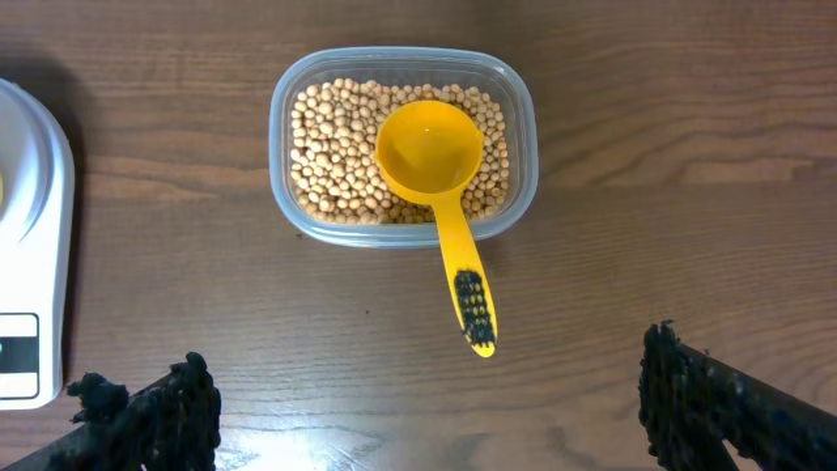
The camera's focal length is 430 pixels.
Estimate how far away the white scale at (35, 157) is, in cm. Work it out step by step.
Real size ≈ 20.1 cm
Edges: (37, 101), (37, 406)
Size in pixels = 406 - 101 = 305 px
Depth = focal length * real size / size in pixels = 430 * 20.1 / 305 = 28.3 cm
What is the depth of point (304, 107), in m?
0.259
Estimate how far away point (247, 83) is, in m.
0.321
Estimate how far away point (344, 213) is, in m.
0.262
